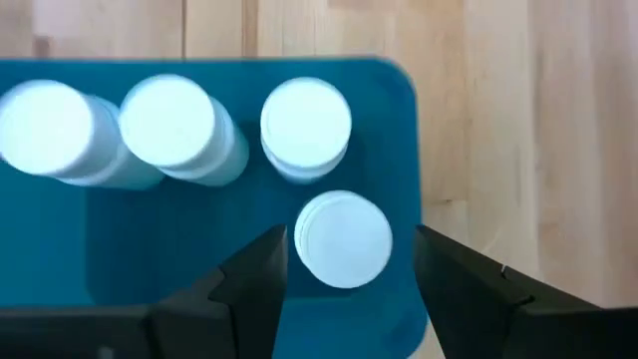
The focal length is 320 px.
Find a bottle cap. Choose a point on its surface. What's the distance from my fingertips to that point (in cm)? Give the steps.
Where the fingertips would meet: at (351, 239), depth ≈ 11.0 cm
Bottle cap: at (344, 239), depth ≈ 12.5 cm
Forward = object depth − fingertip depth = 12.5 − 11.0 = 1.5 cm
Right of the fingertips ≈ -0.1 cm
Down from the fingertips ≈ 0.3 cm
Straight-line distance = √(forward² + right² + down²) = √(1.5² + (-0.1)² + 0.3²) = 1.5 cm
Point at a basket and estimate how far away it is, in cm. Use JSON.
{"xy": [60, 260], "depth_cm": 18.2}
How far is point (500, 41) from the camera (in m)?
0.213
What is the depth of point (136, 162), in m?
0.147
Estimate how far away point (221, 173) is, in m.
0.157
